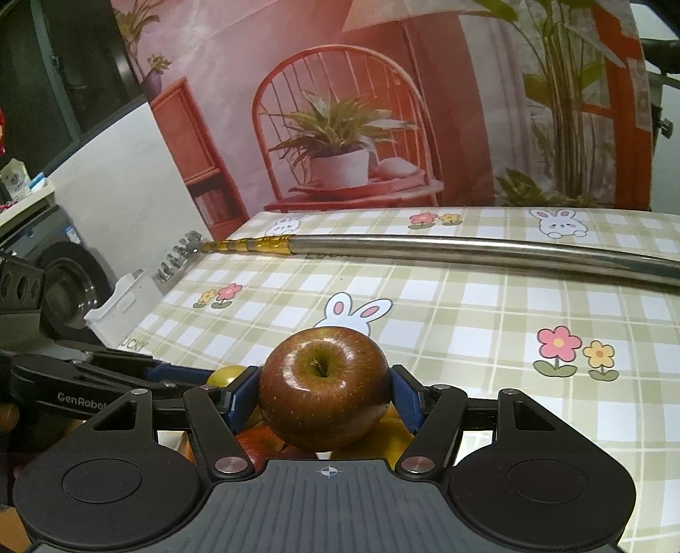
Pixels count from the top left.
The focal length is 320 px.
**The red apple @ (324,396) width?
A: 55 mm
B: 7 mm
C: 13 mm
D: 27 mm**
A

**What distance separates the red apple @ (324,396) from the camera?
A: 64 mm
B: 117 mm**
B

